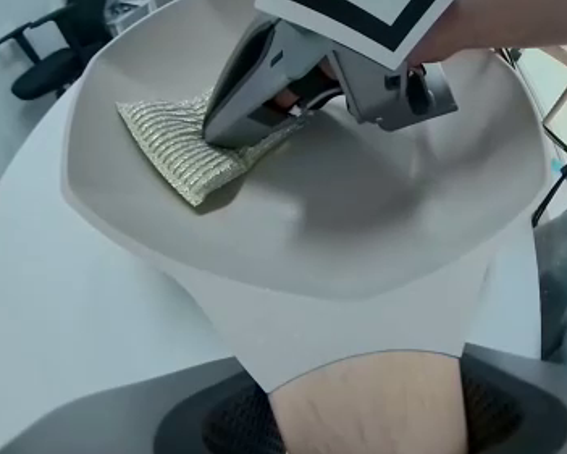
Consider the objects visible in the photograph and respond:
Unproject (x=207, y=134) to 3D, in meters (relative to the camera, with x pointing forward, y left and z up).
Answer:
(0.179, 0.058, 0.067)

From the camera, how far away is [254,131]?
0.548ft

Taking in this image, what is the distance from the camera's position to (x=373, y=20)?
7.6 centimetres

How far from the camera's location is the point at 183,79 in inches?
7.98

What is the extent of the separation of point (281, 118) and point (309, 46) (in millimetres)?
56

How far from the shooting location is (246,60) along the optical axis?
15.9 cm

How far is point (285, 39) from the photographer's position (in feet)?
0.384

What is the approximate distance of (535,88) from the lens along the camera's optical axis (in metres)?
1.170

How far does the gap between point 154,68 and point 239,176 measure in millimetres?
128

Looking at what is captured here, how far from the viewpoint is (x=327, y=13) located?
76mm

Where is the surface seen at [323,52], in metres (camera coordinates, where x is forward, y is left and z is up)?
(0.100, -0.014, 0.083)

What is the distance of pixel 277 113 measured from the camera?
154 mm

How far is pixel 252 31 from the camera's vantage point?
146 millimetres

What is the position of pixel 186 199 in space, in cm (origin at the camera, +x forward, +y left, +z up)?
(16.5, 6.5, 1.8)
